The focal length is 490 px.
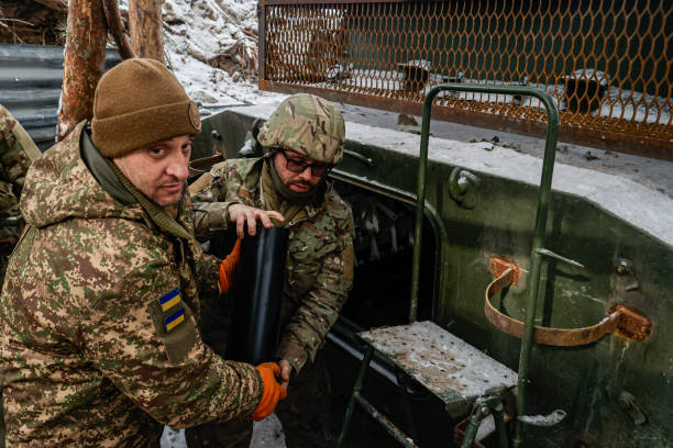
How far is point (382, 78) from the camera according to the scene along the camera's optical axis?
350 centimetres

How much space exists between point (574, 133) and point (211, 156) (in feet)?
10.9

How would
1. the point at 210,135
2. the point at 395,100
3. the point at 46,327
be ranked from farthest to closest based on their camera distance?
the point at 210,135, the point at 395,100, the point at 46,327

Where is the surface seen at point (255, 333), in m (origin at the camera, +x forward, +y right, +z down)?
(2.29, -0.38, 0.51)

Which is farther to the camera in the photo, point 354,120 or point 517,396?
point 354,120

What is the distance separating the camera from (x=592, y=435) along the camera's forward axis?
2.06 metres

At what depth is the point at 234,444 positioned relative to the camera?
2.83 m

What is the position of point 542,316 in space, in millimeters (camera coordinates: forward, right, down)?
(2133, 902, 407)

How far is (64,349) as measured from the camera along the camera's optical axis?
64.1 inches

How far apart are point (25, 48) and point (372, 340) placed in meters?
5.35

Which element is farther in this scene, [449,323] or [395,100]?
[395,100]

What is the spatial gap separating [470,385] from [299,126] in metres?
1.47

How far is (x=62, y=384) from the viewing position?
1697mm

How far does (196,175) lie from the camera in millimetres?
4062

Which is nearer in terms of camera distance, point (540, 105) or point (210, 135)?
point (540, 105)

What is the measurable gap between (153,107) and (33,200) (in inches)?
20.4

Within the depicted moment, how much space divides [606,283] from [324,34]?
287 cm

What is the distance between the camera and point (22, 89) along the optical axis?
533cm

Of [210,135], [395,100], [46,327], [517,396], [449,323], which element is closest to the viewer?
[46,327]

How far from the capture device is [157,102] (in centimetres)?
154

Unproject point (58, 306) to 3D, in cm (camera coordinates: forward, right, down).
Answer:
(151, -86, 26)

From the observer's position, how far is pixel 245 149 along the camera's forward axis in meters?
3.67

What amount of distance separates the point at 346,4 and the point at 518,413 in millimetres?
3042
